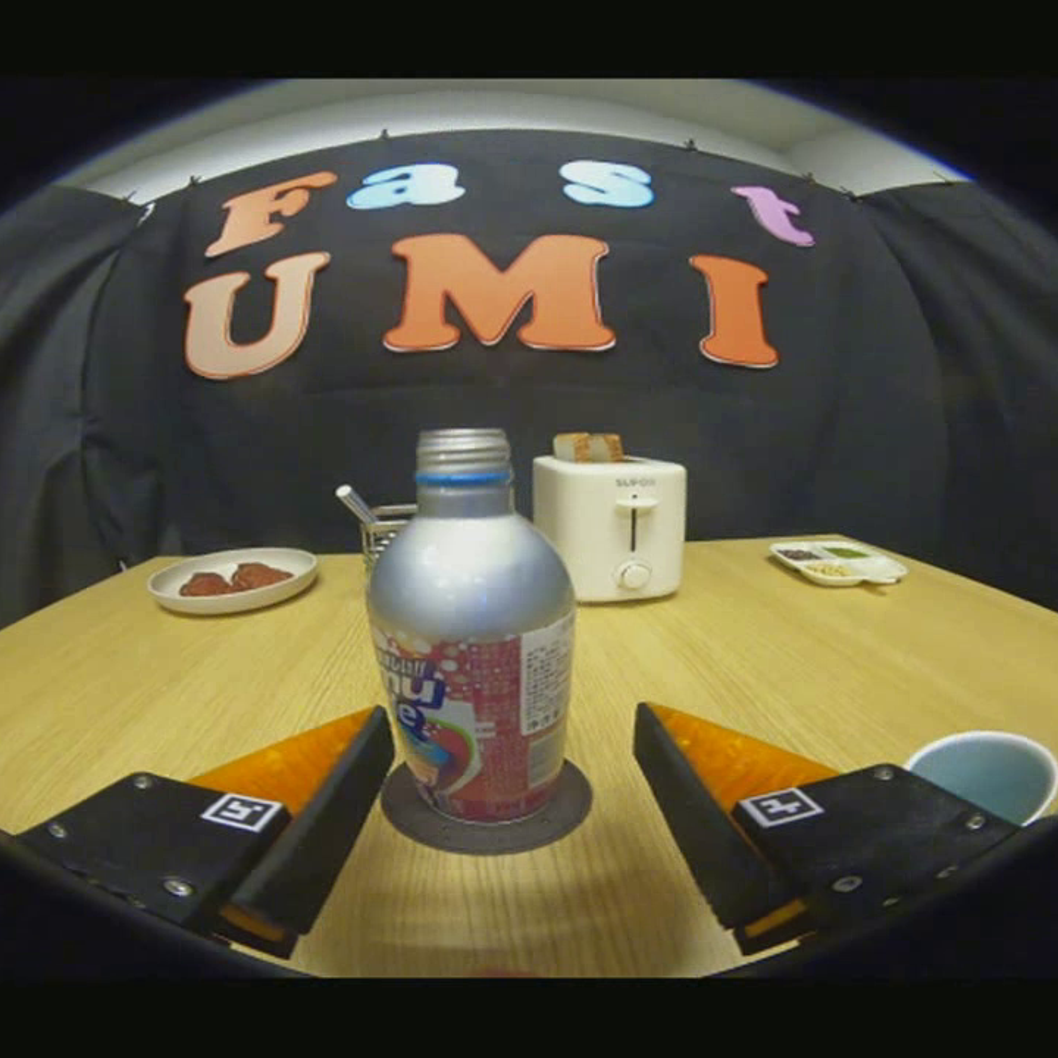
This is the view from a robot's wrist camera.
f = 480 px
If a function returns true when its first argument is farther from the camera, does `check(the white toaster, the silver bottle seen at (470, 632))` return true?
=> yes
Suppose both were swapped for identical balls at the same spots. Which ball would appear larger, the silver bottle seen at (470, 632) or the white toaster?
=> the silver bottle
